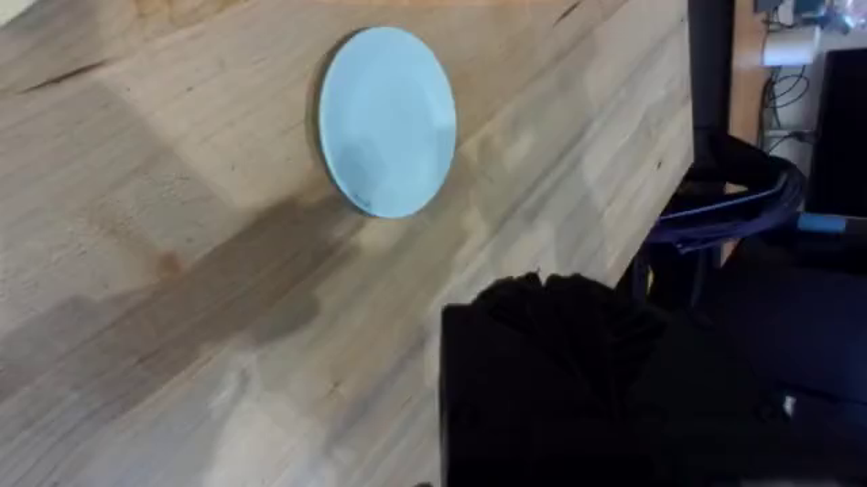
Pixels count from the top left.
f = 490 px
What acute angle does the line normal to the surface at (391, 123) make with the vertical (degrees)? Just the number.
1
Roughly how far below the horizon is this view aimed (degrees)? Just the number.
41
